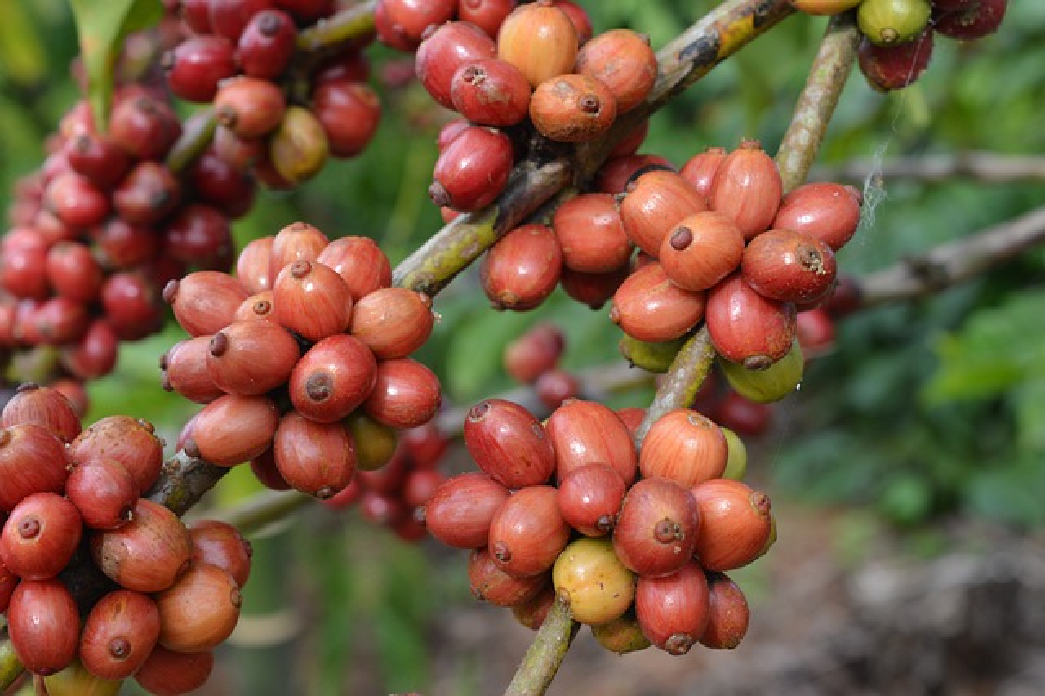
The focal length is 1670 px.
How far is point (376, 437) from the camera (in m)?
0.27
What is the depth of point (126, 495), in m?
0.24
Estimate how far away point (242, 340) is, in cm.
24.9
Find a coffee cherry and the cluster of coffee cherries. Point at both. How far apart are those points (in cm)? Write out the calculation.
Coffee cherry: at (144, 549), depth ≈ 24.5 cm
Cluster of coffee cherries: at (608, 520), depth ≈ 24.2 cm
Difference in the image plane ≈ 6.8 cm
Depth difference = 24.5 − 24.2 = 0.3 cm
Total distance = √(difference in the image plane² + depth difference²) = √(6.8² + 0.3²) = 6.8 cm
